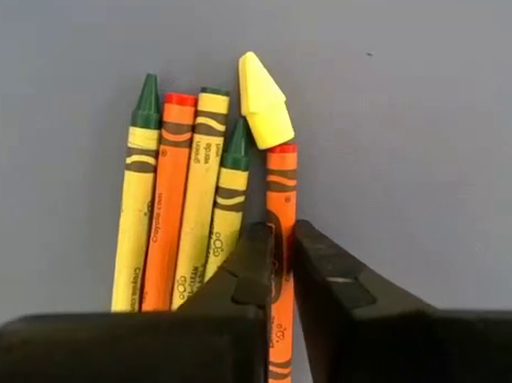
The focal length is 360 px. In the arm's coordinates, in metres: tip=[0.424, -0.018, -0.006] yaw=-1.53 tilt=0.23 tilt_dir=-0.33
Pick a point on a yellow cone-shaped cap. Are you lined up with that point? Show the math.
Yellow cone-shaped cap: pixel (264, 98)
Where the gripper would land: (280, 244)
Gap right in the image ≈ -0.006 m
Gap up in the image ≈ 0.042 m
Image right, in the arm's axes = (cos(yaw), sin(yaw)) = (cos(-1.53), sin(-1.53)) = (0.041, -0.999)
Image up, in the arm's axes = (-sin(yaw), cos(yaw)) = (0.999, 0.041)
Move = gap right * image right + gap up * image up = -0.006 * (0.041, -0.999) + 0.042 * (0.999, 0.041) = (0.042, 0.008) m
New position = tip + move = (0.424, -0.018) + (0.042, 0.008) = (0.466, -0.010) m
Distance to move = sqrt(0.042^2 + 0.008^2) = 0.043 m
Lined up (within 0.02 m)? 0.043 >= 0.02, so no
